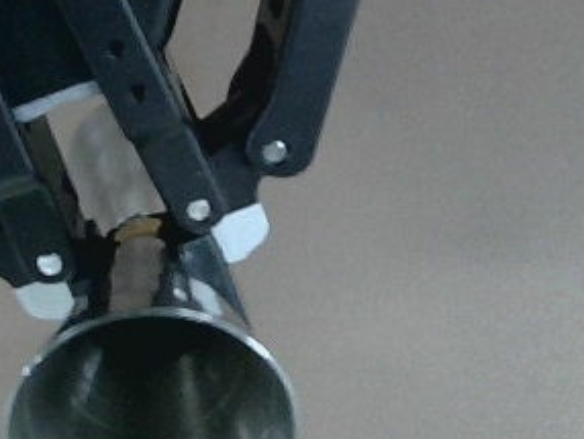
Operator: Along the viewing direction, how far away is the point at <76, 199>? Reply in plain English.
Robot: The camera sees the point at <76, 199> at a depth of 198 mm.
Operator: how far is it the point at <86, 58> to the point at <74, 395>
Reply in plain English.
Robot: The 3D distance between the point at <86, 58> and the point at <74, 395> comes to 60 mm.
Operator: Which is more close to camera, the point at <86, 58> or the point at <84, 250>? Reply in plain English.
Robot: The point at <86, 58> and the point at <84, 250> differ in depth, and the closer of them is the point at <86, 58>.
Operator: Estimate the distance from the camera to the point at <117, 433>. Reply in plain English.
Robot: The point at <117, 433> sits 168 mm from the camera.
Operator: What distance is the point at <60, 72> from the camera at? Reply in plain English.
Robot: The point at <60, 72> appears at a camera distance of 164 mm.
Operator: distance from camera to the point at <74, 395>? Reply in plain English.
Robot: Seen from the camera, the point at <74, 395> lies at a depth of 166 mm.
